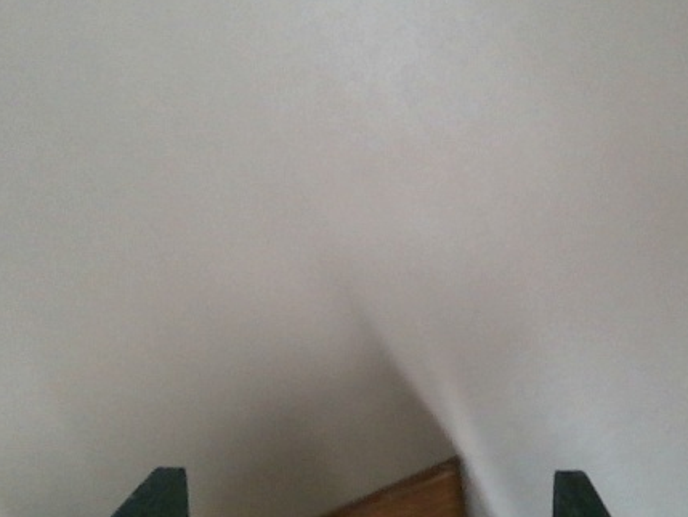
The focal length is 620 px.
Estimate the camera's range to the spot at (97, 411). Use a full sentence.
The spot at (97, 411) has a depth from the camera of 0.587 m.
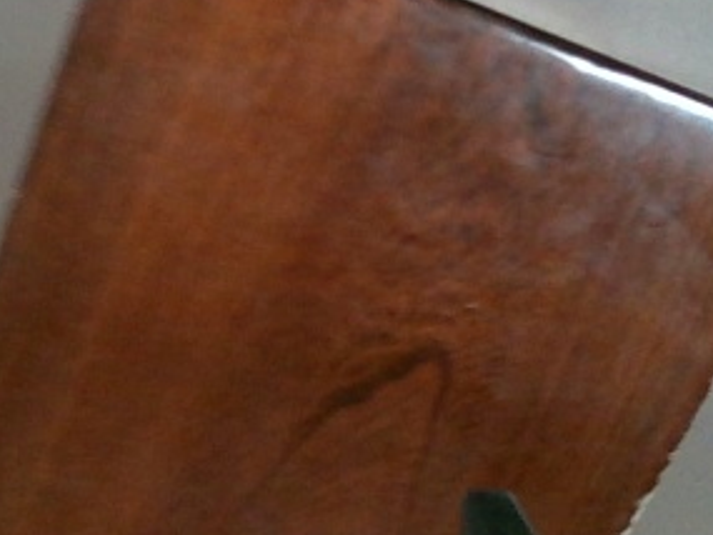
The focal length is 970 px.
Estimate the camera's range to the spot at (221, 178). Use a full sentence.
The spot at (221, 178) has a depth from the camera of 0.322 m.
